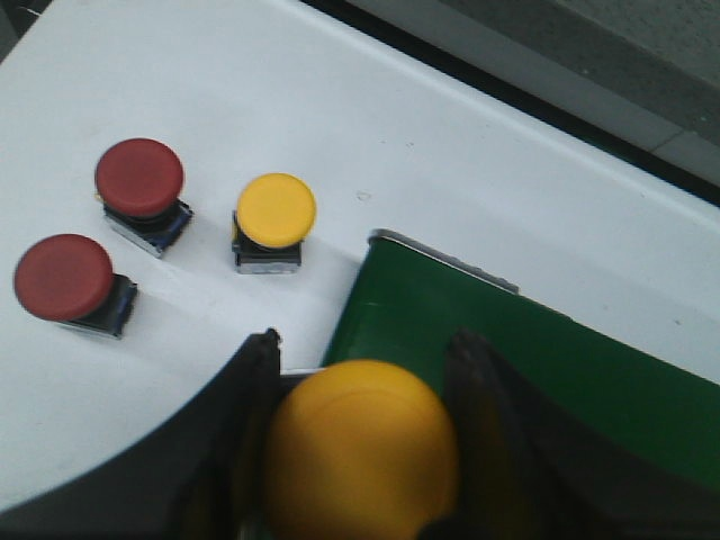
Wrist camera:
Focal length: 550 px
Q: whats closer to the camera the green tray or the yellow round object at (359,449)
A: yellow round object
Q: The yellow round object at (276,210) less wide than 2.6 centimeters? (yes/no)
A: No.
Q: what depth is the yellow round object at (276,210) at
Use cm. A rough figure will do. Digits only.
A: 26
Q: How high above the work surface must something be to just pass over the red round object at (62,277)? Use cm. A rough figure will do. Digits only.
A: 7
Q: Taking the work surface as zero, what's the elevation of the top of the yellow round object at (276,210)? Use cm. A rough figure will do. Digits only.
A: 7
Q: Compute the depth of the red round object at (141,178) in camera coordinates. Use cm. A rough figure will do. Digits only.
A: 25
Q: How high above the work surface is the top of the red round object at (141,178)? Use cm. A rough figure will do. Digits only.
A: 7
